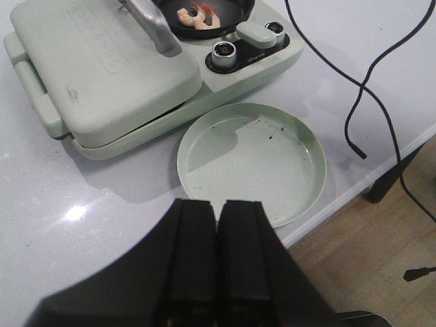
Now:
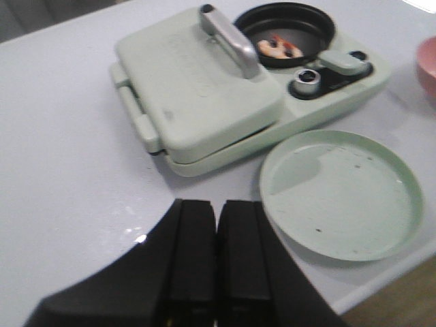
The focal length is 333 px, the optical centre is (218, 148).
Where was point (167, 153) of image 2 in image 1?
[73, 137]
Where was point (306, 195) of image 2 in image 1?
[224, 170]
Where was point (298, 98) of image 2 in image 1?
[216, 72]
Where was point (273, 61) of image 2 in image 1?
[191, 32]
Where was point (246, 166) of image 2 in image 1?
[164, 144]
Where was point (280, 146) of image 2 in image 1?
[198, 122]
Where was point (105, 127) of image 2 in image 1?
[3, 106]
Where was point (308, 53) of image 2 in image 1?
[227, 23]
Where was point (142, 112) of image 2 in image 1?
[44, 91]
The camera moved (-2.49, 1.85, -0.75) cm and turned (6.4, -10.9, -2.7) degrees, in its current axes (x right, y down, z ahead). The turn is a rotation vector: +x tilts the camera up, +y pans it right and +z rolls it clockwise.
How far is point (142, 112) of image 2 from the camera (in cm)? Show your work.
Match in image 1: (44, 91)
Lens distortion: small
Corrected for the turn = (44, 91) rotated by (-6.4, 10.9, 2.7) degrees = (122, 126)
Parallax in x = 122 - 142 = -20 px
Pixels from centre = 122 - 218 = -96 px
Depth = (focal length · move right - pixels from centre · move ahead) / parallax = (333 · (-2.49) - (-96) · (-0.75)) / (-20) = (-829.17 - 72) / (-20) = -901.17 / (-20) = 45.1 cm
